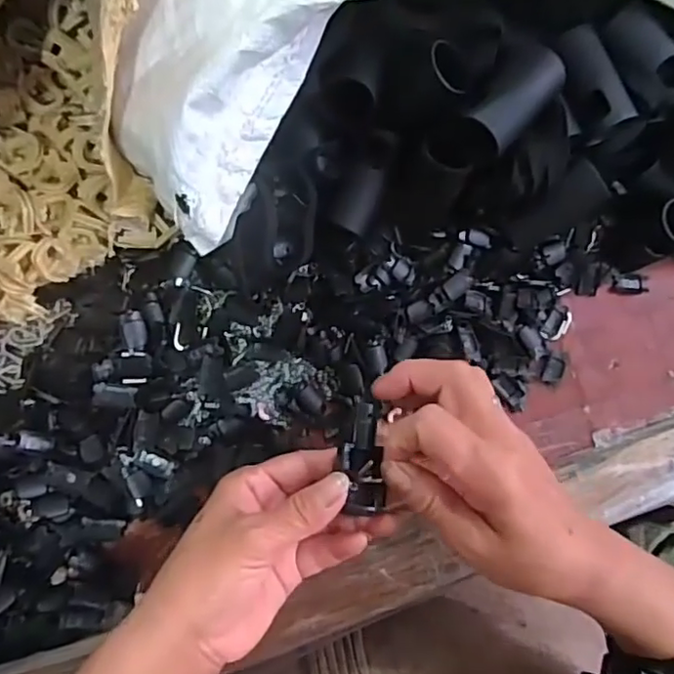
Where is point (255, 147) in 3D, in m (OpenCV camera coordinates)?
(-0.043, -0.099, 0.311)

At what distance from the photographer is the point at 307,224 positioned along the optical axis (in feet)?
1.115

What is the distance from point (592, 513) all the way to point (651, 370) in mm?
109

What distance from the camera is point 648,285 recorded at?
41.2cm

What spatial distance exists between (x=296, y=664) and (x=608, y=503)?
0.217 meters

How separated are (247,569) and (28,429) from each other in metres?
0.164

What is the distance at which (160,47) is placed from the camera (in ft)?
0.969

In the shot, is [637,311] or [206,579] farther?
[637,311]

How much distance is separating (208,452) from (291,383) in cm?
6.6

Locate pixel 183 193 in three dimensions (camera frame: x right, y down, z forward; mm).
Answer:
(-80, -75, 310)

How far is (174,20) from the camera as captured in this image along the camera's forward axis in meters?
0.292

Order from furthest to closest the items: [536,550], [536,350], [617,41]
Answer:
[536,350]
[617,41]
[536,550]

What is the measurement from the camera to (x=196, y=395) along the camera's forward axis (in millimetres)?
358

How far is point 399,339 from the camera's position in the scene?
1.191 feet

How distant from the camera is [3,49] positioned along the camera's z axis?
0.354m

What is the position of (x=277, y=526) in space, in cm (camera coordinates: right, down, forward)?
(-2.7, 8.6, 26.9)

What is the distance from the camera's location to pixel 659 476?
0.380 meters

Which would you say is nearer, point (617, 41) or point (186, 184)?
point (186, 184)

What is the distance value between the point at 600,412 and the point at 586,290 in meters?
0.083

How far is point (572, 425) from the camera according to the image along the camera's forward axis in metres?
0.396

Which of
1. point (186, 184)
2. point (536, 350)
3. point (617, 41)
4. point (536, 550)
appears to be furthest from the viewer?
point (536, 350)

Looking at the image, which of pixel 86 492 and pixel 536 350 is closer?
pixel 86 492

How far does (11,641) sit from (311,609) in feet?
0.546
